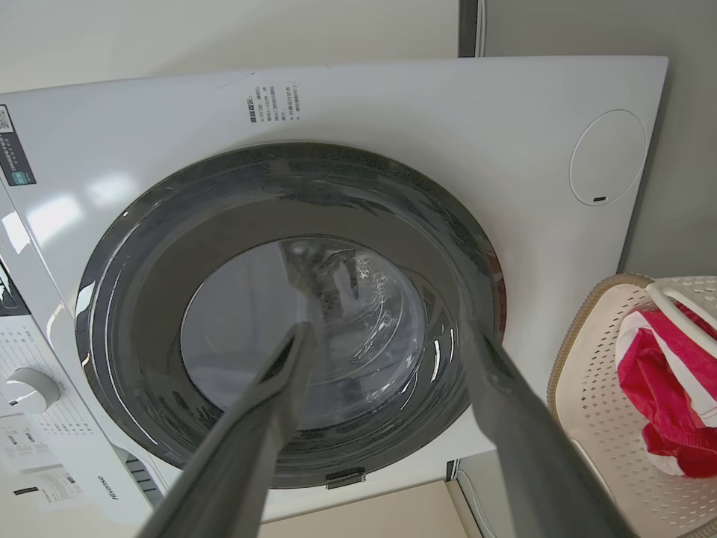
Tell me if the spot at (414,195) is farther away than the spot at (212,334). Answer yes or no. No
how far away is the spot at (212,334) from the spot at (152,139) The distance is about 22.9 centimeters.
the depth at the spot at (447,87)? Around 39.9 centimeters.
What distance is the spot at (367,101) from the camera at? Its depth is about 39.0 centimeters.
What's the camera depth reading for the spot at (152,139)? 37.2 centimeters, roughly.
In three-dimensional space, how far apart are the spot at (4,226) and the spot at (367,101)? Just about 40.6 centimeters.
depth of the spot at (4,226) Somewhere near 39.9 centimeters.
